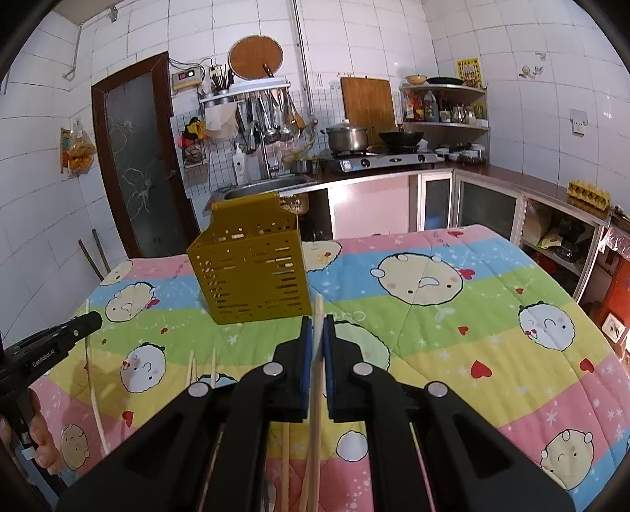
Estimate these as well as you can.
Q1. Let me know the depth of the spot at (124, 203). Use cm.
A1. 131.8

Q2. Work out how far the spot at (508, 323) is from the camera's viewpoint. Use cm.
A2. 23.8

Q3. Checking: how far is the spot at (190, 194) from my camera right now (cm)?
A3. 146.6

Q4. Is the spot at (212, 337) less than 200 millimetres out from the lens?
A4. no

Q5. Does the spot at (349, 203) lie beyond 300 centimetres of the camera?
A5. no

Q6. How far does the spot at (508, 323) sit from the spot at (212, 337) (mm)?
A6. 413

